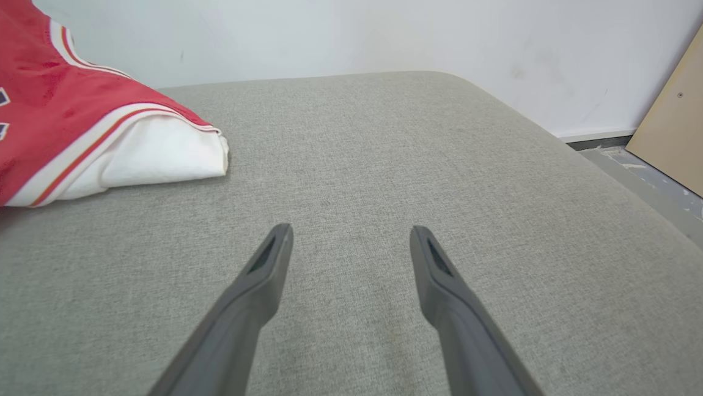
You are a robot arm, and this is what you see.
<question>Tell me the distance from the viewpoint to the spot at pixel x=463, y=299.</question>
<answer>7.7cm</answer>
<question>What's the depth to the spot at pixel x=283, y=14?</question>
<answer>51.4cm</answer>
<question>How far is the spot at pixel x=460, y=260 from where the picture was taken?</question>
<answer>18.4cm</answer>
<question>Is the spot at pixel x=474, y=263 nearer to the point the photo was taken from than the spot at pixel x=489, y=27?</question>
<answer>yes</answer>
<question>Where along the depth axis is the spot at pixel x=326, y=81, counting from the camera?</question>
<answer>39.8cm</answer>
